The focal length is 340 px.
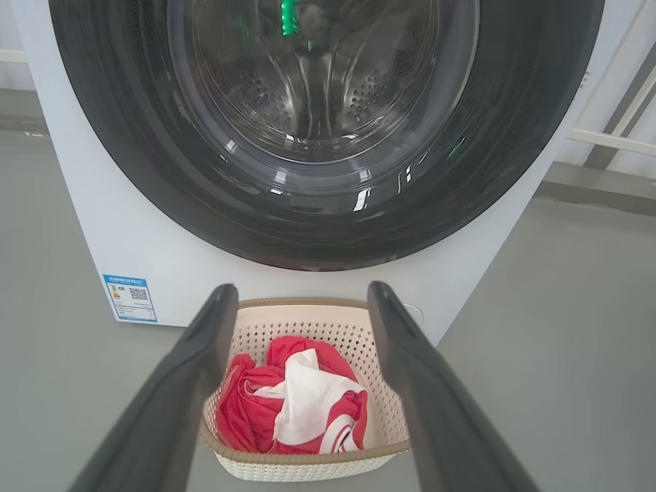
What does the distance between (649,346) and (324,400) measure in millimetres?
980

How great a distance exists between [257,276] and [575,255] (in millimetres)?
1149

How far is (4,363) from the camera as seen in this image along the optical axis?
0.435 m

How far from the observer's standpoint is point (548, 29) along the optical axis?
323 millimetres

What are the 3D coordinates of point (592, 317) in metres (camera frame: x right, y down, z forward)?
(0.717, 0.194, 0.918)

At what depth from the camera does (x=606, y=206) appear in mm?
1494

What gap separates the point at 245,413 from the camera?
44.7 cm

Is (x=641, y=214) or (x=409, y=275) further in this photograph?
(x=641, y=214)

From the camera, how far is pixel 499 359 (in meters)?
0.713

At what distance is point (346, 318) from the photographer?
537mm

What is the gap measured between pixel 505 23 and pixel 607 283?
3.559 feet

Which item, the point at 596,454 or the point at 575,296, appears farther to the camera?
the point at 575,296

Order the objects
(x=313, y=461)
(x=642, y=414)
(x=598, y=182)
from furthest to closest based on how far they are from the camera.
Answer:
1. (x=598, y=182)
2. (x=642, y=414)
3. (x=313, y=461)

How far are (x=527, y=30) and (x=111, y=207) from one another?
19.93 inches

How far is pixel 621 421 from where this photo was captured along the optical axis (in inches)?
26.45

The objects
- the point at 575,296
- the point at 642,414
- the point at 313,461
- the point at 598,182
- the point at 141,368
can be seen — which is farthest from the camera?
the point at 598,182

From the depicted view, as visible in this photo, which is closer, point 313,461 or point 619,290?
point 313,461

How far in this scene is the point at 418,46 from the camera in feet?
1.228

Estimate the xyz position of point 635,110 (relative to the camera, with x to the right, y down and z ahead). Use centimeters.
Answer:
(112.0, -49.5, 124.6)

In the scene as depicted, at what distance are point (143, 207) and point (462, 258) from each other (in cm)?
44.8

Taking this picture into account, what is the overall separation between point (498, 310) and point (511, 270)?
0.677ft

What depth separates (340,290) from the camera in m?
0.525

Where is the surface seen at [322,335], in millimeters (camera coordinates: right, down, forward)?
(-9, 148, 543)
